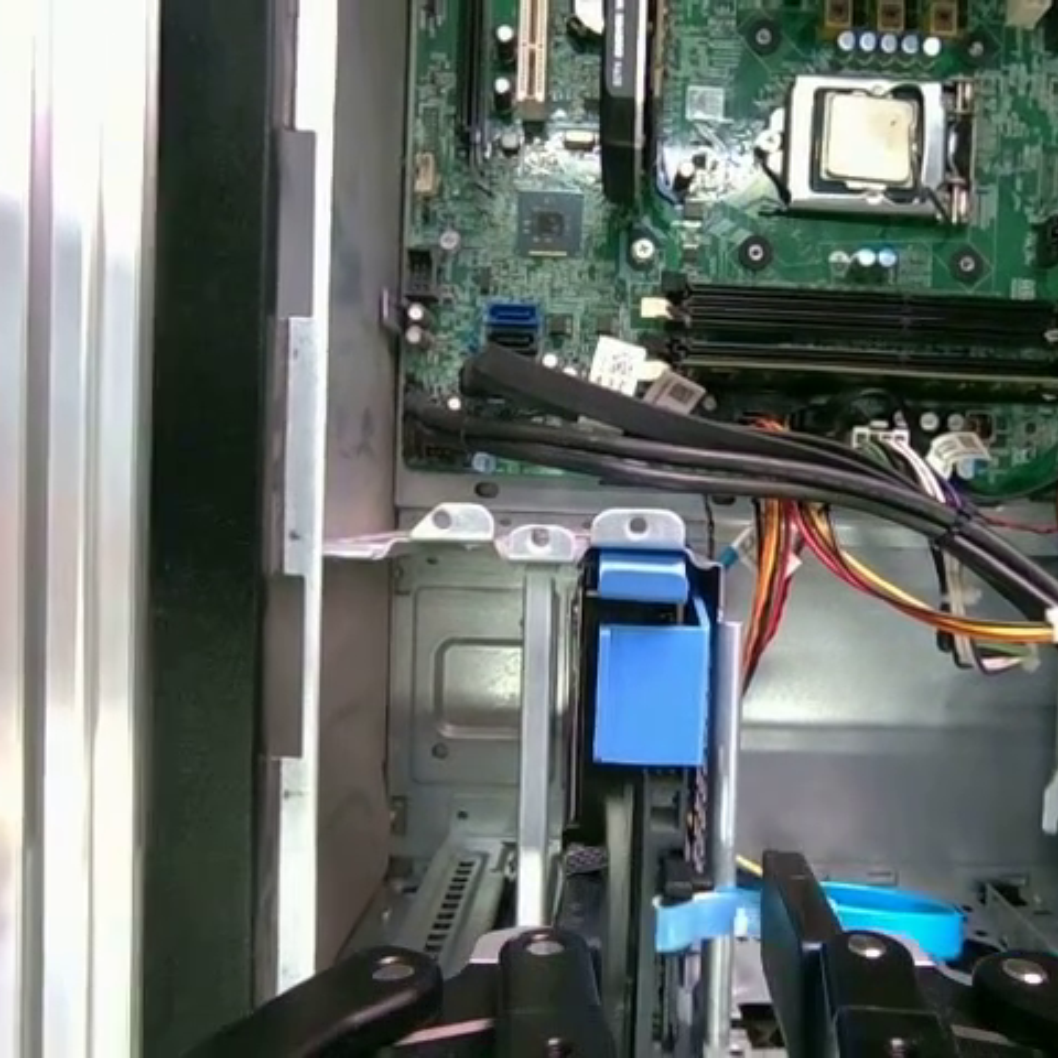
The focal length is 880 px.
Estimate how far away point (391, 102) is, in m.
0.274
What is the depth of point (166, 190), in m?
0.140
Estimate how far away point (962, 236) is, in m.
0.304
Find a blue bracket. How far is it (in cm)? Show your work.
Location: (653, 666)
Opposite edges: (652, 766), (655, 552)
Span in pixels = √((655 - 652)² + (766 - 552)²) = 214 px
True span ≈ 4.0 cm
Distance = focal length · true span / span in pixels = 880 · 4.0 / 214 = 16.4 cm
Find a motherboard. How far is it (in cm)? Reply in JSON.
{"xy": [810, 214], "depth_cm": 30.0}
